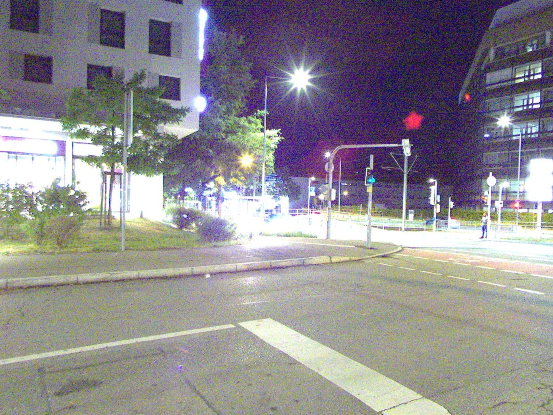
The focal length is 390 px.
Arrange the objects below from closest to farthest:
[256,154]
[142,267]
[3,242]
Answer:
[142,267]
[3,242]
[256,154]

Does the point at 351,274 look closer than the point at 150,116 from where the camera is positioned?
Yes

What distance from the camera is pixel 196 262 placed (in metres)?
8.27

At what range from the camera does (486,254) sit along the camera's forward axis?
13.7 meters

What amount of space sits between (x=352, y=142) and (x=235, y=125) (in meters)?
11.5

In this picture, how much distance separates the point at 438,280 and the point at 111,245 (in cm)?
748

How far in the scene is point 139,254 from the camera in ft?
28.4

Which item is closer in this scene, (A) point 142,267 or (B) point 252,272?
(A) point 142,267

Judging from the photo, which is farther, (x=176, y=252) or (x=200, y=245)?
(x=200, y=245)

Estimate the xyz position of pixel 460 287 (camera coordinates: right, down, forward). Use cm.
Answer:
(342, 143, 766)

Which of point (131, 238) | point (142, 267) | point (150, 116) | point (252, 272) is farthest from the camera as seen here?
point (150, 116)

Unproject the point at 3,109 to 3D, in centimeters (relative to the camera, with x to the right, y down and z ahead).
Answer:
(-1102, -378, 1492)

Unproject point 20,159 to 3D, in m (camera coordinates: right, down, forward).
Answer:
(-12.40, -2.23, 17.95)

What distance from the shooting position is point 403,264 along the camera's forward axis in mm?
10620

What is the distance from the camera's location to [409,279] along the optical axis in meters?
8.21

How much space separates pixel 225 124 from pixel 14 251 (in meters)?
27.4

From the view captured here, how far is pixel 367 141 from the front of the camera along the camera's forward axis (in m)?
24.1

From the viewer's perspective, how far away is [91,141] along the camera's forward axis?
494 inches

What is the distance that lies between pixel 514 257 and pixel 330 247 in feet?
18.5

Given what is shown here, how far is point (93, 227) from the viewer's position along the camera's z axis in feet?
43.2

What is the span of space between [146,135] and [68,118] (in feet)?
9.16

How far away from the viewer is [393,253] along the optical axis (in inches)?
513

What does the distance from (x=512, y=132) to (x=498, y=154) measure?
345cm
